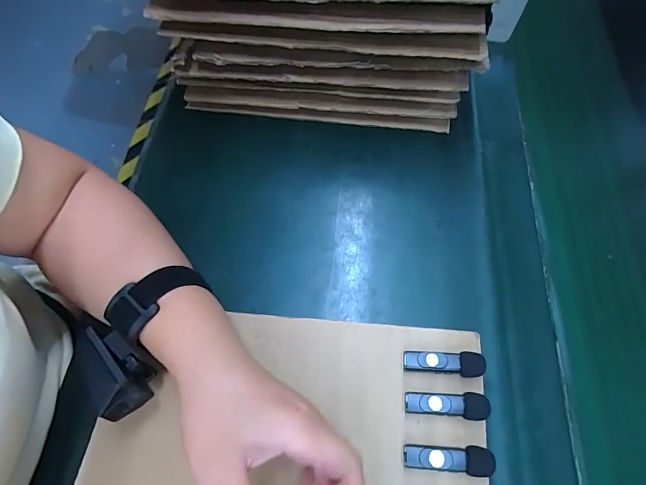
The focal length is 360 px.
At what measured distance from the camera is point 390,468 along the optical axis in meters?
0.270

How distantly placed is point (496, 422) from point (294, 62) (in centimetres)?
36.3

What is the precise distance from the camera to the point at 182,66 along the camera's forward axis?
37.2cm

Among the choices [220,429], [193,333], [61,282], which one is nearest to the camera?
[220,429]

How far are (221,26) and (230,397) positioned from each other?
30.7cm

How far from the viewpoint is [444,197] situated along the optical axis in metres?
0.364

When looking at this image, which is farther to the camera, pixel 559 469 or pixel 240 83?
pixel 240 83

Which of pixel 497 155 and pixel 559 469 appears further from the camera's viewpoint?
pixel 497 155

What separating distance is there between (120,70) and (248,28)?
144.4 centimetres

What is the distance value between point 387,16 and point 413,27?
0.94 inches

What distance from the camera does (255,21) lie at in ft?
1.079

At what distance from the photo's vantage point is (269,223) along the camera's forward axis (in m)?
0.369

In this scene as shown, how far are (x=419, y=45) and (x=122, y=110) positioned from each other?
4.537 ft

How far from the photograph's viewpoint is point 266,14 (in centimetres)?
32.2

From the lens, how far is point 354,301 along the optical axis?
1.076 feet

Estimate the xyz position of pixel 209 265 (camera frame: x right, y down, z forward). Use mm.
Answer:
(-104, 21, 352)

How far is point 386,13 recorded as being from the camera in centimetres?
29.8

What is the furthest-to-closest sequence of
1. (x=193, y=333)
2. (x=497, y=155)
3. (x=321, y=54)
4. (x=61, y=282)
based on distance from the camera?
(x=497, y=155), (x=321, y=54), (x=61, y=282), (x=193, y=333)

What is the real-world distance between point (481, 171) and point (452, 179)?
35mm

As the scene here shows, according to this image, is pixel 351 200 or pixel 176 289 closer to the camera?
pixel 176 289

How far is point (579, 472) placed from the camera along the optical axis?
0.266 meters

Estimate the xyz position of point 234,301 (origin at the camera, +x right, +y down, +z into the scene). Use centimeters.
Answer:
(-7.6, 5.2, 33.3)

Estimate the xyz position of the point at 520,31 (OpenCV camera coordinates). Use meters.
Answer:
(0.245, -0.261, 0.425)
